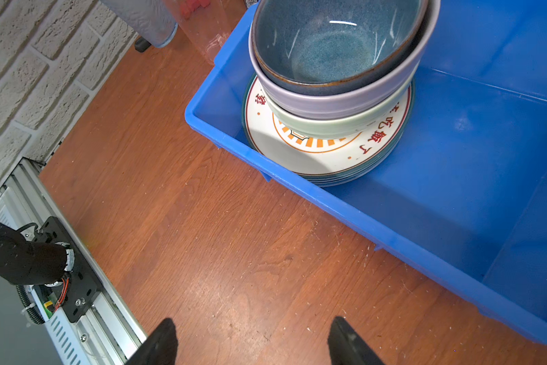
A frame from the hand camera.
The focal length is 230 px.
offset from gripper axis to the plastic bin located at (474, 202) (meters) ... 0.239 to the right, 0.024 down
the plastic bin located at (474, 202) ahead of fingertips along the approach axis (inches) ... 5.9
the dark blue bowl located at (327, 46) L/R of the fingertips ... right
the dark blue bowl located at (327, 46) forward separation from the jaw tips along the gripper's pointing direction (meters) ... 0.226
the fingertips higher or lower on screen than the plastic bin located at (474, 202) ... lower
